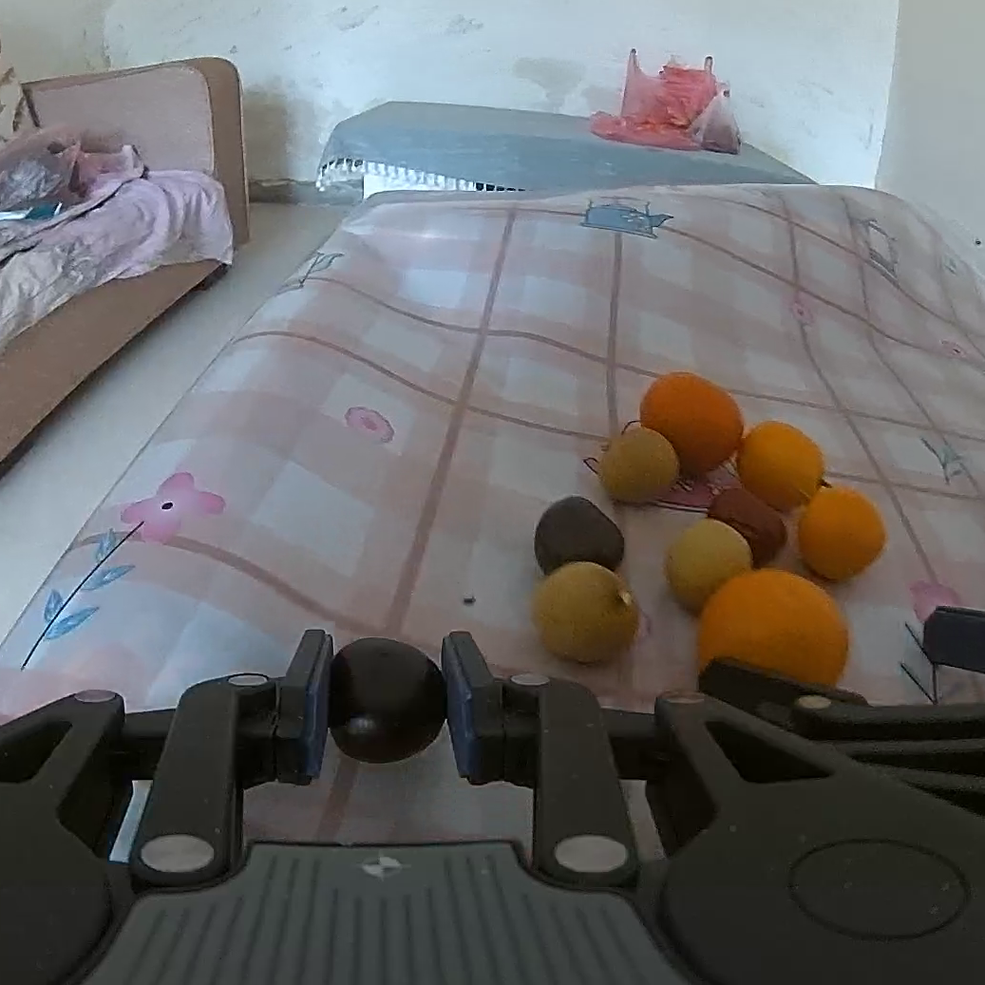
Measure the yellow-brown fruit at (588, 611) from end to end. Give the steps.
Real size ≈ 2.6 cm
Endpoints: (540, 636), (629, 591)
Apparent size = sqrt((629 - 540)^2 + (636 - 591)^2) = 100 px
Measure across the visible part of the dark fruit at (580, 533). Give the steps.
Real size ≈ 2.6 cm
Endpoints: (534, 536), (622, 532)
Apparent size = sqrt((622 - 534)^2 + (536 - 532)^2) = 88 px
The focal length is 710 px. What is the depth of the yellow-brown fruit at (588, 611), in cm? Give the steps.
Distance from the camera = focal length * real size / apparent size = 710 * 2.6 / 100 = 18.5 cm
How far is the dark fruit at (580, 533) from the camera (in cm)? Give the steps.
Distance from the camera = focal length * real size / apparent size = 710 * 2.6 / 88 = 21.0 cm
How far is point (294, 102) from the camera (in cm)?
225.1
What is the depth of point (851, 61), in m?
1.650
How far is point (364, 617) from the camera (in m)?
0.190
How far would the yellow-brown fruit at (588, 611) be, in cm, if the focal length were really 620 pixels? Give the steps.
Distance from the camera = focal length * real size / apparent size = 620 * 2.6 / 100 = 16.1 cm
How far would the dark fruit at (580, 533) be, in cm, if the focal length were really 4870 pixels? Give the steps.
Distance from the camera = focal length * real size / apparent size = 4870 * 2.6 / 88 = 143.9 cm
